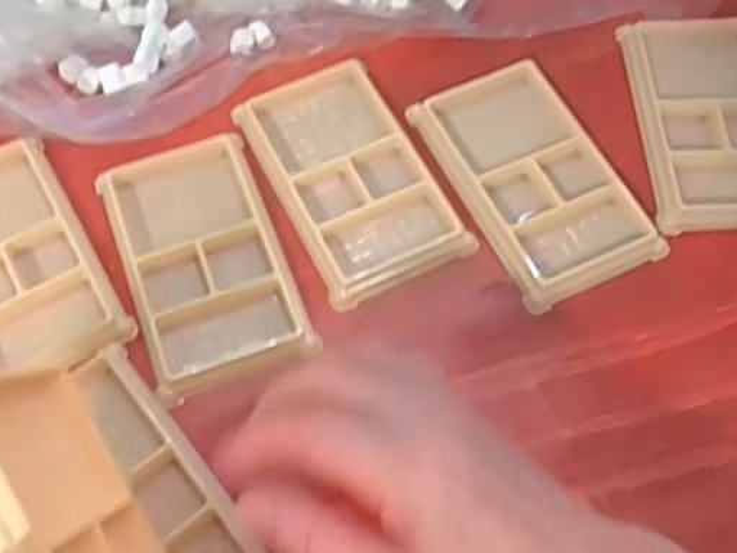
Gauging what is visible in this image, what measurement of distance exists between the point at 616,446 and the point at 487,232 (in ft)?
0.41

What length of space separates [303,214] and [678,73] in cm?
23.2

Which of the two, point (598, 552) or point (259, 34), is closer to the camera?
point (598, 552)

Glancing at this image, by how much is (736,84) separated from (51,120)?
38.1 cm

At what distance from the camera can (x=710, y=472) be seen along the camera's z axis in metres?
0.38

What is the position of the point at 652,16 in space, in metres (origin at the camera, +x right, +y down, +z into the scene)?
(0.169, -0.154, 0.505)

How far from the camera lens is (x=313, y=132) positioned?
1.553 ft

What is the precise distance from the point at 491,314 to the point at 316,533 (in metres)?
0.18

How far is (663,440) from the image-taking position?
15.38 inches

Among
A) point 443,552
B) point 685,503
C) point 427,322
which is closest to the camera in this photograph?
point 443,552

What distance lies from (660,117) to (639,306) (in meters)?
0.11

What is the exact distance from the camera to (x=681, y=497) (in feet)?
1.24

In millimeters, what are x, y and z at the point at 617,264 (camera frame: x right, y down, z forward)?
(126, -6, 430)

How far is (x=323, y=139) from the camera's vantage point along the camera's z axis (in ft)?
1.54

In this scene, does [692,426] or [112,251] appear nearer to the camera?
[692,426]

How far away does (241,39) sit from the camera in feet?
1.60

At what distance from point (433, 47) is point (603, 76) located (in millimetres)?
99

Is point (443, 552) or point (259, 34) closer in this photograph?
point (443, 552)

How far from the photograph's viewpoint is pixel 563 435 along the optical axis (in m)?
0.40

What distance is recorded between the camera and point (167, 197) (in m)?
0.45

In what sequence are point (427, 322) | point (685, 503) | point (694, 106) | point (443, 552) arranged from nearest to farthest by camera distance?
point (443, 552) → point (685, 503) → point (427, 322) → point (694, 106)

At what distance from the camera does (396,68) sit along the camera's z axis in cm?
49.5

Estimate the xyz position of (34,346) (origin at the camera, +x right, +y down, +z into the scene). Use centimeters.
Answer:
(-16.6, 3.5, 41.6)
